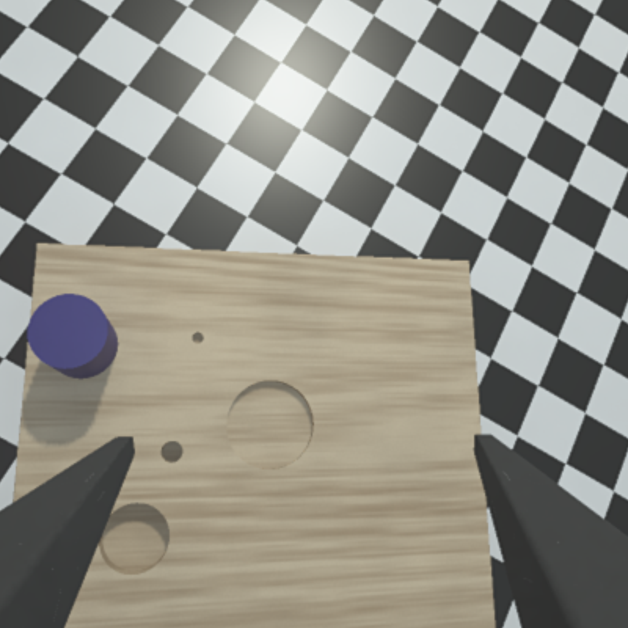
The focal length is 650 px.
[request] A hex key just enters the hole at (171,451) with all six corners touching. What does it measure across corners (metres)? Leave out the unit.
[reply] 0.01
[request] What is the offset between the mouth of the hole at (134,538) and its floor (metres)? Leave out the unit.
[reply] 0.01
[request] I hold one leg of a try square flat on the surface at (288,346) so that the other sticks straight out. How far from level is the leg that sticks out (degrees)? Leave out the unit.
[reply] 90
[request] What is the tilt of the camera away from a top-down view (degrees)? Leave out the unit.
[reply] 15
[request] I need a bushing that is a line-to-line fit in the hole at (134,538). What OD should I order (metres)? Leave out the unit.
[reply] 0.03
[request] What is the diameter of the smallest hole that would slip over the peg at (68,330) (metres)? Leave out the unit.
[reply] 0.03
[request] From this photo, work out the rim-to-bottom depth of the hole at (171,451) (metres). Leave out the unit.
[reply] 0.01
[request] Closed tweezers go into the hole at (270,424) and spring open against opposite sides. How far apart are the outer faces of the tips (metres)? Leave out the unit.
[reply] 0.04
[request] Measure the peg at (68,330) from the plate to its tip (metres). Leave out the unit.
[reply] 0.04
